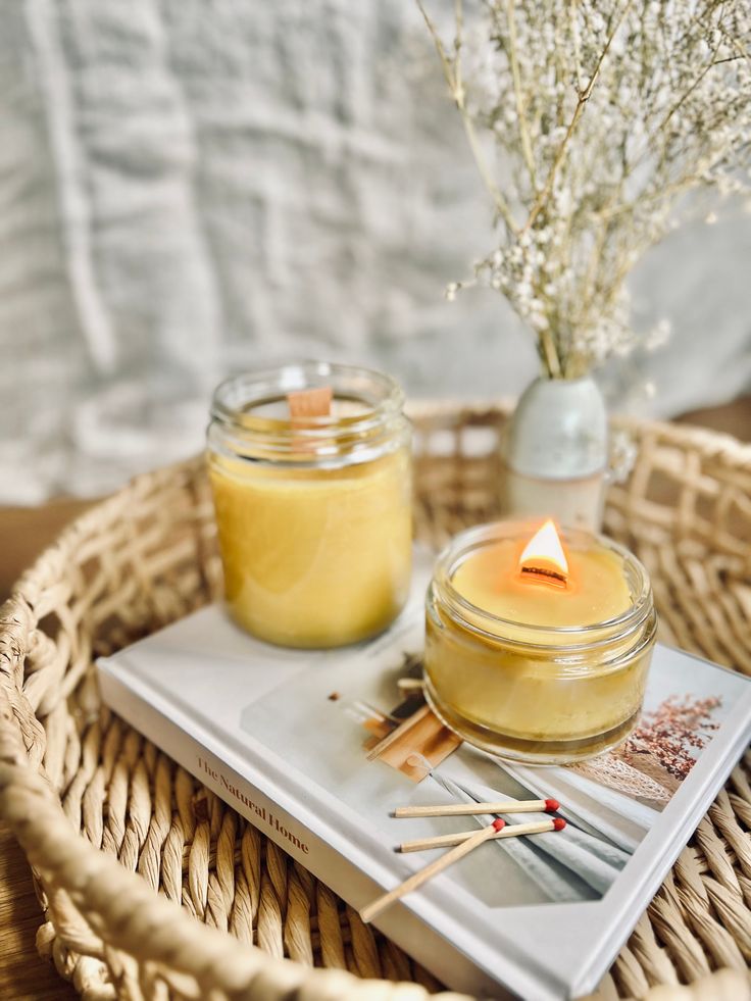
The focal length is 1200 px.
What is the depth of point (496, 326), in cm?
61.4
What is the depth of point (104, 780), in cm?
40.1
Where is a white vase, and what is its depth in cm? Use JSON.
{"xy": [557, 452], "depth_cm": 46.1}
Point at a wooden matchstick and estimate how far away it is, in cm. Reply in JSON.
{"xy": [482, 807], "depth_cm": 35.7}
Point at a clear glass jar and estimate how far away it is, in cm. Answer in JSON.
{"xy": [312, 504], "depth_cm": 40.6}
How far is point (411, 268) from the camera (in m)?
0.583
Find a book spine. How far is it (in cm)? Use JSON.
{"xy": [291, 833], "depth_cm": 36.1}
